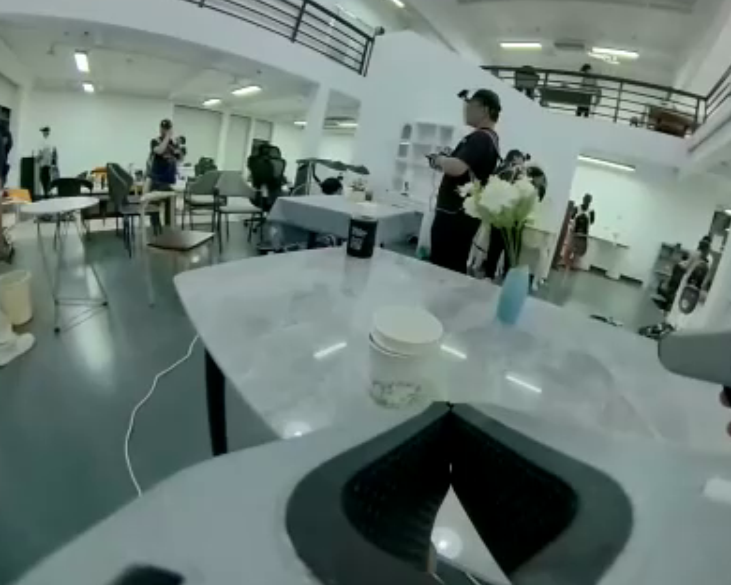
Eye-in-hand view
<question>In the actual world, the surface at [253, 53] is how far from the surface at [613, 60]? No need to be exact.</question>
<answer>736 cm</answer>
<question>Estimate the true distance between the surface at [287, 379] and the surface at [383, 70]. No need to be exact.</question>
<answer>544 cm</answer>
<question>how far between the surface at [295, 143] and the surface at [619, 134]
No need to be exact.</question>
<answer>605 cm</answer>
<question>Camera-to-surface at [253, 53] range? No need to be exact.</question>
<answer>324 cm</answer>
